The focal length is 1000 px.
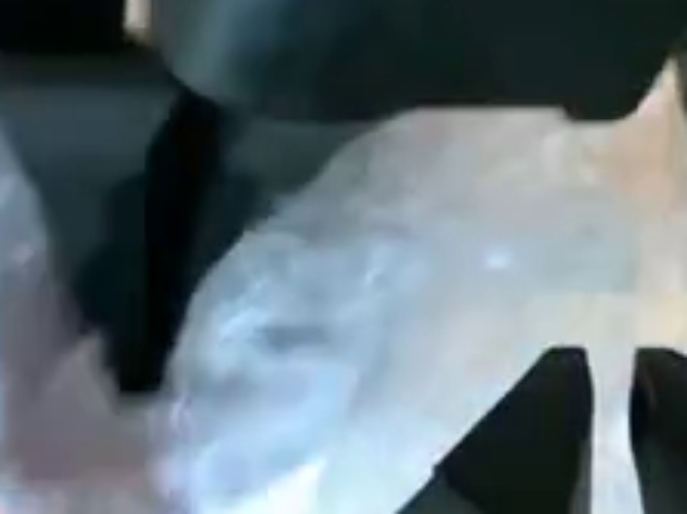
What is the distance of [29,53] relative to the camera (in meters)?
0.141

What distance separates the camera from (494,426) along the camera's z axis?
0.272ft

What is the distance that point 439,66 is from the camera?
0.297ft

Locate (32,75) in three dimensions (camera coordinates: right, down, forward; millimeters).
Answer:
(-40, -24, 139)

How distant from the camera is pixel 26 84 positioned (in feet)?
0.455

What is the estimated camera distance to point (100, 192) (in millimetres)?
154

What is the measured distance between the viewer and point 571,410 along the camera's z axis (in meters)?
0.085

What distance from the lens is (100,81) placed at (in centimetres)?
14.1

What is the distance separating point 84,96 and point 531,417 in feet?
0.275

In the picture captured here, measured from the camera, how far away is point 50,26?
139 mm

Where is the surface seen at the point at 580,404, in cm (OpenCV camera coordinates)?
(2.1, 1.3, 8.6)

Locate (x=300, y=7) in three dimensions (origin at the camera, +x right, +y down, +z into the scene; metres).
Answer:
(-0.003, -0.020, 0.082)

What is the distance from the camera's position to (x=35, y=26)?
13.9cm
